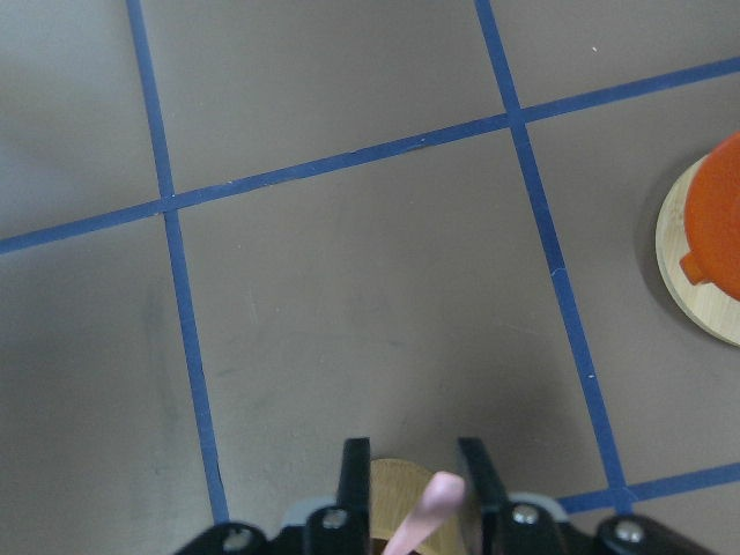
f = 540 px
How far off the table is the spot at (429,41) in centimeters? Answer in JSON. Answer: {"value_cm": 0.0}
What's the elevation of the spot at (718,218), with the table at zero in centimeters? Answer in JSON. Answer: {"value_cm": 13.7}
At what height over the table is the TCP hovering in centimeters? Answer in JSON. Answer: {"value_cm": 17.1}
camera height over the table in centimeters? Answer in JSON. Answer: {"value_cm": 33.8}
